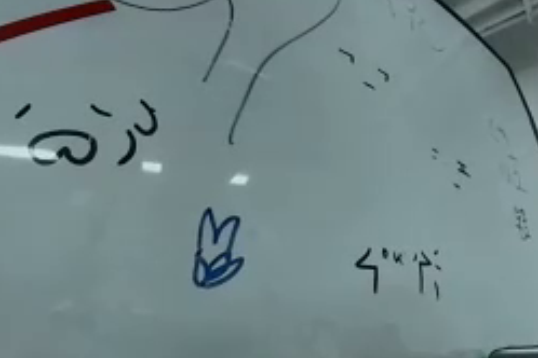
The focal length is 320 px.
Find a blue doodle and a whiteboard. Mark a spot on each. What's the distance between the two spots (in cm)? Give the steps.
Blue doodle: at (214, 266), depth ≈ 14.6 cm
Whiteboard: at (158, 121), depth ≈ 15.7 cm
Offset across the image ≈ 7.5 cm
Depth offset = 15.7 - 14.6 = 1.1 cm
Distance = √(offset across the image² + depth offset²) = √(7.5² + 1.1²) = 7.6 cm
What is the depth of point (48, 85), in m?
0.139
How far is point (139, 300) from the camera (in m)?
0.128
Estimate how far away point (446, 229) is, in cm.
23.6
